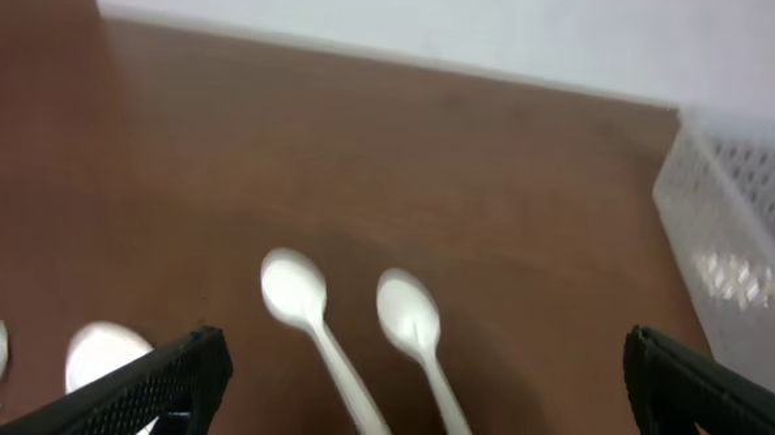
In this shot, the vertical image direction of the white utensil at (408, 312) with respect to the white basket at (745, 212) is down.
For the white basket at (745, 212) to be centred across the width of the image, it must move to the left.
Horizontal move in the image needed to bring the white basket at (745, 212) to the white utensil at (408, 312): left.
